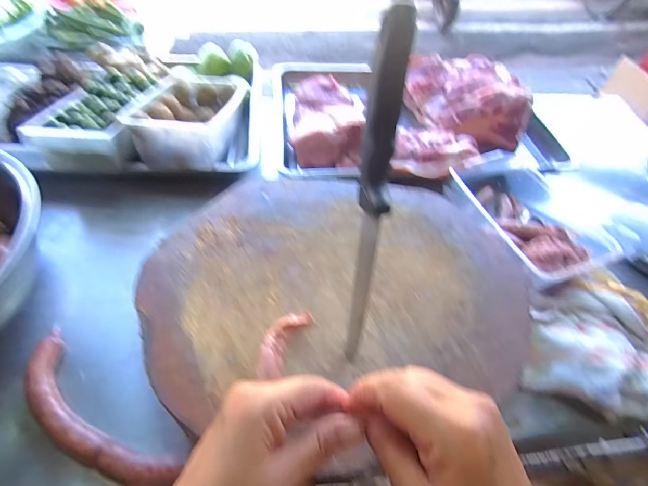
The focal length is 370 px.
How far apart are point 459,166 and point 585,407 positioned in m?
0.402

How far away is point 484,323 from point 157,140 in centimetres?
55.6

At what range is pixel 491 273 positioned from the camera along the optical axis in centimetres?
48.4

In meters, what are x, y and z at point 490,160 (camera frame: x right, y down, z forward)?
(0.288, -0.143, 0.639)

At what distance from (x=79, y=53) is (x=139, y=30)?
18.4cm

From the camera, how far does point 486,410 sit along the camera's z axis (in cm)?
20.2

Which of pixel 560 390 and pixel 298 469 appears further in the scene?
pixel 560 390

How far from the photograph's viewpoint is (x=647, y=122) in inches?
37.03

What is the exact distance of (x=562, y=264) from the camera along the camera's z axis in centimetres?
53.0

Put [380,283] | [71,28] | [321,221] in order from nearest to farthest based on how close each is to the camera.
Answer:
[380,283] → [321,221] → [71,28]

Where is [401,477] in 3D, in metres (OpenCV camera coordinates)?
(0.042, 0.130, 0.204)

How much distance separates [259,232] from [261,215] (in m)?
0.031

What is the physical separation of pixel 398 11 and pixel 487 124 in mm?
623

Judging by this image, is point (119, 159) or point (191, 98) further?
point (191, 98)

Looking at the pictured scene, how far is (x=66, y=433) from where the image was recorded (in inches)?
15.54

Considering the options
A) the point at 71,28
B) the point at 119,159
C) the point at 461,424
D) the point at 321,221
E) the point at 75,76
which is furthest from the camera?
the point at 71,28

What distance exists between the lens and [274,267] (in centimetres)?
46.5

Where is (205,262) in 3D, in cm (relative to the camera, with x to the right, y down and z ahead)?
(-14.8, 2.5, 46.1)

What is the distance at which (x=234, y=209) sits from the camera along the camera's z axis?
1.699 feet

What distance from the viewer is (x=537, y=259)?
533mm

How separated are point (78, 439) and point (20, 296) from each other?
203 millimetres

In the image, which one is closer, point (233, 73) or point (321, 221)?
point (321, 221)

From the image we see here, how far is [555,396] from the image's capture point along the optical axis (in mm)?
467
